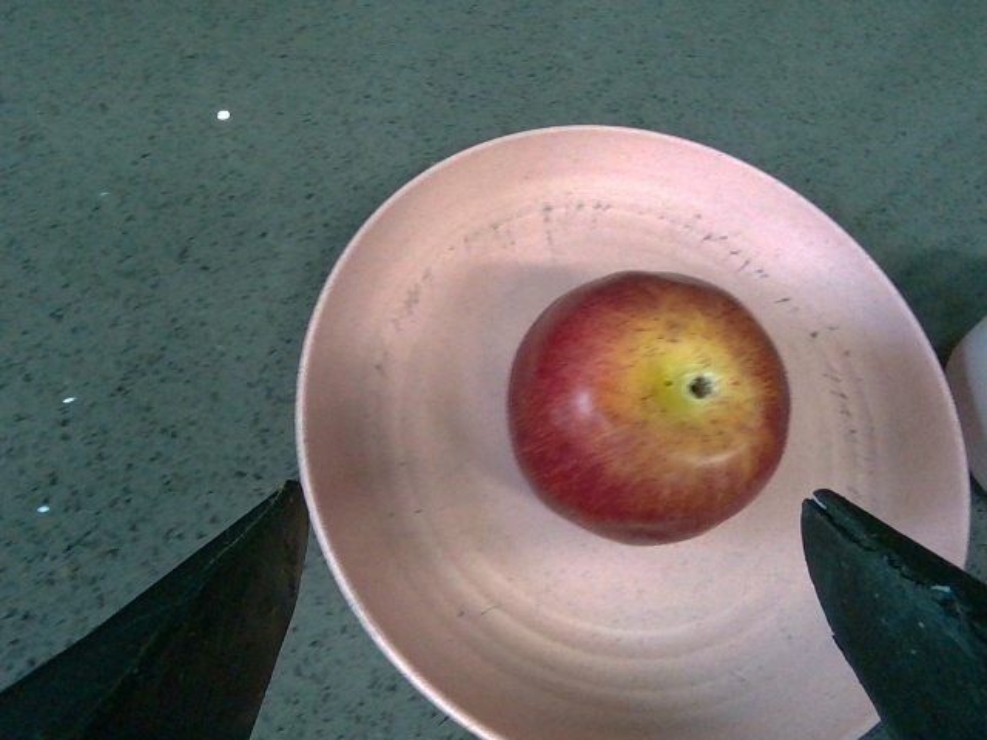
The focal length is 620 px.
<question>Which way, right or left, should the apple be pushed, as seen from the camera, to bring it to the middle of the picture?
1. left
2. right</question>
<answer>1. left</answer>
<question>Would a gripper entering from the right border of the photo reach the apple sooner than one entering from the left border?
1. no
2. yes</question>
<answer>2. yes</answer>
